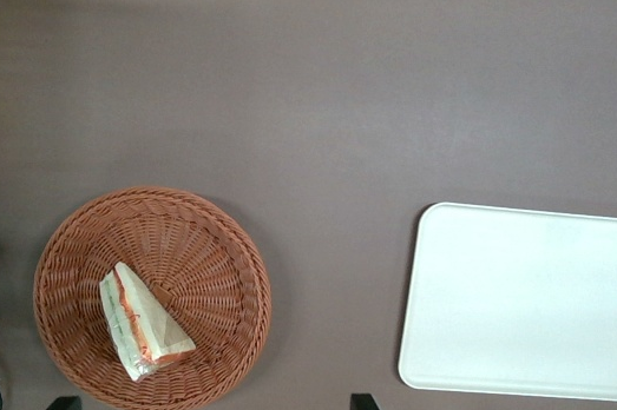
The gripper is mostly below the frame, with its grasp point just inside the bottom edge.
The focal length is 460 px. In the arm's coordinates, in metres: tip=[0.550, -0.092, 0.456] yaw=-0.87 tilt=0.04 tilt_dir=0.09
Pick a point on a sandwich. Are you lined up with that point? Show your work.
Sandwich: at (140, 324)
Spot straight below the gripper: (255, 249)
Gap right in the picture ≈ -0.132 m
Gap up in the picture ≈ -0.079 m
Picture right, in the arm's axes = (cos(yaw), sin(yaw)) = (cos(-0.87), sin(-0.87)) = (0.645, -0.764)
Picture up, in the arm's axes = (-sin(yaw), cos(yaw)) = (0.764, 0.645)
Move = gap right × picture right + gap up × picture up = -0.132 × (0.645, -0.764) + (-0.079) × (0.764, 0.645) = (-0.145, 0.050) m
Target = tip + move = (0.550, -0.092) + (-0.145, 0.050) = (0.405, -0.042) m
Length of the move = √((-0.145)² + 0.050²) = 0.153 m
Lined up (within 0.02 m)? 0.153 ≥ 0.02, so no
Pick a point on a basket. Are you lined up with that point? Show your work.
Basket: at (215, 244)
Spot straight below the gripper: (255, 249)
Gap right in the picture ≈ -0.053 m
Gap up in the picture ≈ 0.003 m
Picture right, in the arm's axes = (cos(yaw), sin(yaw)) = (cos(-0.87), sin(-0.87)) = (0.645, -0.764)
Picture up, in the arm's axes = (-sin(yaw), cos(yaw)) = (0.764, 0.645)
Move = gap right × picture right + gap up × picture up = -0.053 × (0.645, -0.764) + 0.003 × (0.764, 0.645) = (-0.032, 0.042) m
Target = tip + move = (0.550, -0.092) + (-0.032, 0.042) = (0.518, -0.050) m
Length of the move = √((-0.032)² + 0.042²) = 0.053 m
Lined up (within 0.02 m)? 0.053 ≥ 0.02, so no
